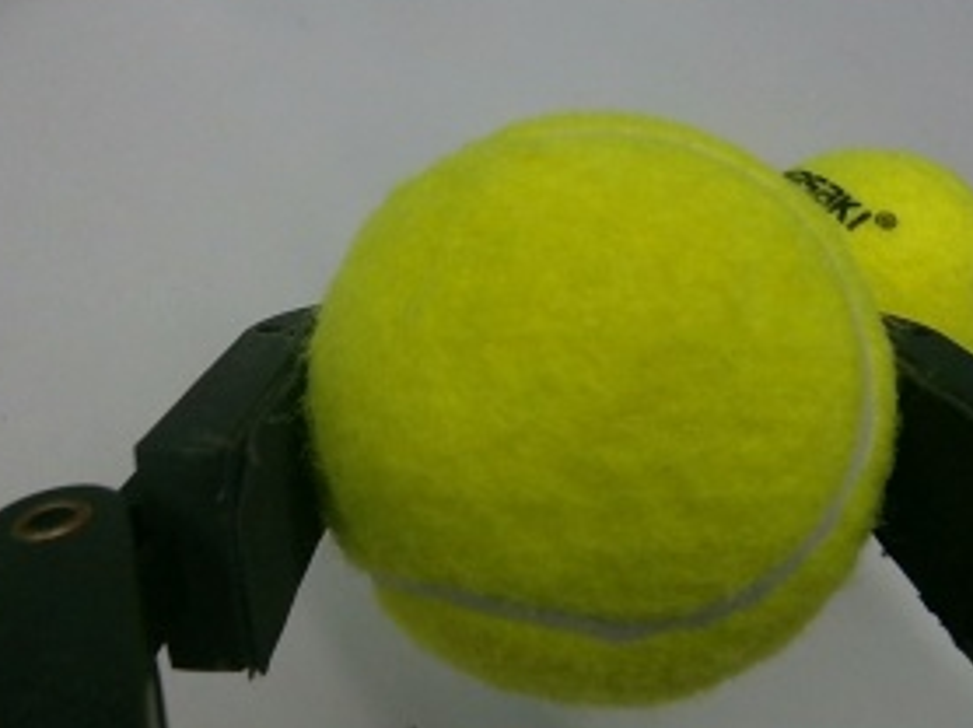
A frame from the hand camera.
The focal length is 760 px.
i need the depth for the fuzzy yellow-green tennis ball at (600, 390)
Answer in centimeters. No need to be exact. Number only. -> 7
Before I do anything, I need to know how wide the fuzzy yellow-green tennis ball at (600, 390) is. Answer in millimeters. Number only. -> 59
